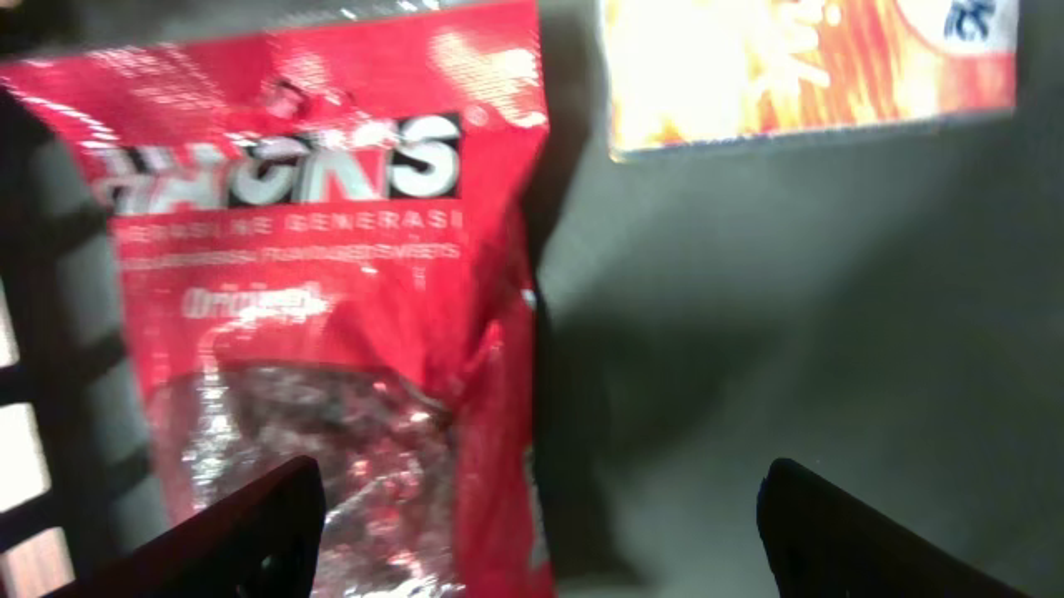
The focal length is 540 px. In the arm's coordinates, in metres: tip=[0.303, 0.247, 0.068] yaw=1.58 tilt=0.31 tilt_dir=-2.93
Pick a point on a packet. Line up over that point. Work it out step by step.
Packet: pixel (737, 72)
Going straight down, the gripper lands at: (545, 400)
Gap right in the image ≈ 0.037 m
Gap up in the image ≈ 0.076 m
Image right, in the arm's axes = (cos(yaw), sin(yaw)) = (cos(1.58), sin(1.58)) = (-0.009, 1.000)
Image up, in the arm's axes = (-sin(yaw), cos(yaw)) = (-1.000, -0.009)
Move = gap right · image right + gap up · image up = 0.037 · (-0.009, 1.000) + 0.076 · (-1.000, -0.009) = (-0.076, 0.036) m
Goal = tip + move = (0.303, 0.247) + (-0.076, 0.036) = (0.227, 0.283) m
Length of the move = √((-0.076)² + 0.036²) = 0.084 m
Lined up before moving (within 0.02 m)? 0.084 ≥ 0.02, so no
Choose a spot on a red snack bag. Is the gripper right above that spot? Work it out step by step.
Red snack bag: pixel (305, 156)
Going straight down, the gripper lands at: (545, 400)
Gap right in the image ≈ -0.052 m
Gap up in the image ≈ 0.060 m
Image right, in the arm's axes = (cos(yaw), sin(yaw)) = (cos(1.58), sin(1.58)) = (-0.009, 1.000)
Image up, in the arm's axes = (-sin(yaw), cos(yaw)) = (-1.000, -0.009)
Move = gap right · image right + gap up · image up = -0.052 · (-0.009, 1.000) + 0.060 · (-1.000, -0.009) = (-0.060, -0.053) m
Goal = tip + move = (0.303, 0.247) + (-0.060, -0.053) = (0.243, 0.194) m
Length of the move = √((-0.060)² + (-0.053)²) = 0.080 m
Lined up (within 0.02 m)? 0.080 ≥ 0.02, so no
